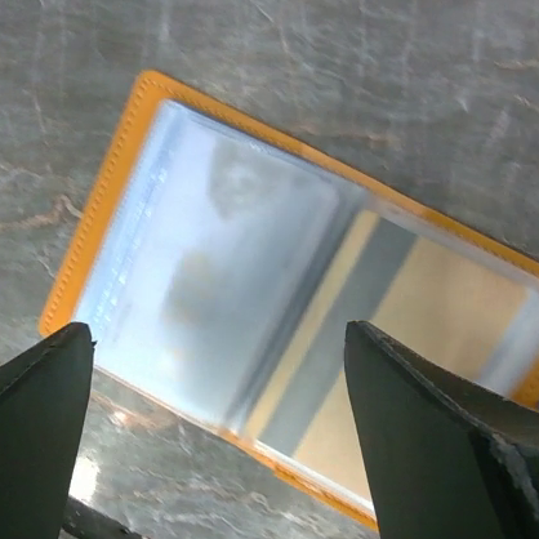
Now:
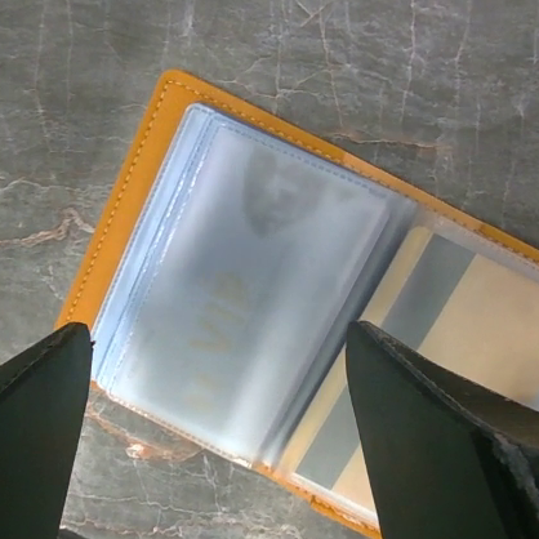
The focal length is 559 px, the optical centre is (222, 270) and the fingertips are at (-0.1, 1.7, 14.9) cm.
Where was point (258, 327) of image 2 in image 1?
[222, 303]
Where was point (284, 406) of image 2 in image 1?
[246, 377]
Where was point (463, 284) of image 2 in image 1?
[408, 264]
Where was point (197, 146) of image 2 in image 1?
[168, 139]
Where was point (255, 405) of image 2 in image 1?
[221, 375]
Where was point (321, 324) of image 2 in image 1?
[279, 300]
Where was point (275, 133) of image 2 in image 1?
[239, 127]
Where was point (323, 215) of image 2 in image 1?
[280, 201]
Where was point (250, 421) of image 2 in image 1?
[217, 390]
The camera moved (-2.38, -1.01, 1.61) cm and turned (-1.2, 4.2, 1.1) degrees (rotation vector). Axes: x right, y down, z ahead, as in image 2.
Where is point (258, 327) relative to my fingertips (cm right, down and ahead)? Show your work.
Same point in image 1: (222, 303)
Lens distortion: small
Corrected for the turn = (222, 303) rotated by (1.2, -4.2, -1.1) degrees = (181, 292)
Parallax in x = 181 - 258 = -77 px
Pixels from centre = 181 - 222 = -41 px
Depth = (focal length × move right - pixels from centre × move ahead) / parallax = (559 × (-2.38) - (-41) × 1.61) / (-77) = (-1330.42 - (-66.01)) / (-77) = -1264.41 / (-77) = 16.4 cm
Right of the camera = (x - centre x) × depth / focal length = (258 - 222) × 16.4 / 559 = 1.1 cm
Down from the camera = (y - centre y) × depth / focal length = (327 - 270) × 16.4 / 559 = 1.7 cm
From the fingertips = (right, down, depth) - fingertips = (1.1, 1.7, 16.4) - (-0.1, 1.7, 14.9) = (1.2, 0.0, 1.5) cm
If I closed now, would that point be between the fingertips? maybe
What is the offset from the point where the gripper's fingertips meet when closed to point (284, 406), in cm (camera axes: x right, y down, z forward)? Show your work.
Same point in image 1: (246, 377)
Lens distortion: small
Corrected for the turn = (246, 377) rotated by (1.2, -4.2, -1.1) degrees = (207, 365)
Parallax in x = 207 - 284 = -77 px
Pixels from centre = 207 - 222 = -15 px
Depth = (focal length × move right - pixels from centre × move ahead) / parallax = (559 × (-2.38) - (-15) × 1.61) / (-77) = (-1330.42 - (-24.15)) / (-77) = -1306.27 / (-77) = 17.0 cm
Right of the camera = (x - centre x) × depth / focal length = (284 - 222) × 17.0 / 559 = 1.9 cm
Down from the camera = (y - centre y) × depth / focal length = (406 - 270) × 17.0 / 559 = 4.1 cm
From the fingertips = (right, down, depth) - fingertips = (1.9, 4.1, 17.0) - (-0.1, 1.7, 14.9) = (2.0, 2.4, 2.1) cm
If I closed now, would that point be between the fingertips? no
